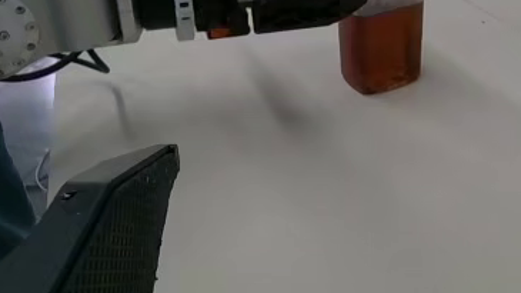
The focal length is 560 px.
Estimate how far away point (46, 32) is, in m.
0.321
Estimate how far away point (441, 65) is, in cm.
43.8
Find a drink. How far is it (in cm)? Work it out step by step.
Location: (378, 45)
Edge pixels: (342, 59), (422, 43)
Apparent span = sqrt((422 - 342)^2 + (59 - 43)^2) = 82 px
Physical span: about 6.0 cm
Depth = focal length * physical span / apparent span = 560 * 6.0 / 82 = 41.0 cm
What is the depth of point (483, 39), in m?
0.469
